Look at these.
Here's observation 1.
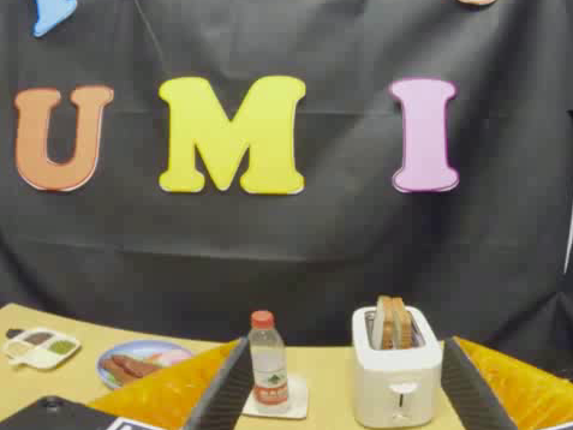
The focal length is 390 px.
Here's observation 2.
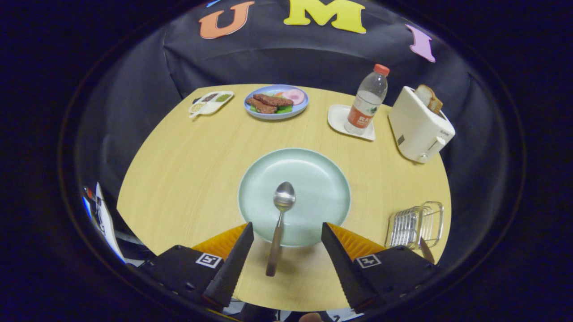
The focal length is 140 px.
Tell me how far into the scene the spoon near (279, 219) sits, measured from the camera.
21.4cm.

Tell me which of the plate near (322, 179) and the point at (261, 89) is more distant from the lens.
The point at (261, 89).

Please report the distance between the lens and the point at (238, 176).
27.8cm.

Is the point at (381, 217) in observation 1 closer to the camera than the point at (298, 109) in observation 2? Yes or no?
No.

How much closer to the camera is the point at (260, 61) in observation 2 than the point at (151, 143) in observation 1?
38.4cm.

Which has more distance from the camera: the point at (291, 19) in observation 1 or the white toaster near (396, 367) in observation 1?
The point at (291, 19) in observation 1.

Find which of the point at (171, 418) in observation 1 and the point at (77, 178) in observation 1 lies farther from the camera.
The point at (77, 178) in observation 1.

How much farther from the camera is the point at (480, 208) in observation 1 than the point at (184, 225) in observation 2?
62.3cm.

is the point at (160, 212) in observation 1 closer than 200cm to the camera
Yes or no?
Yes.

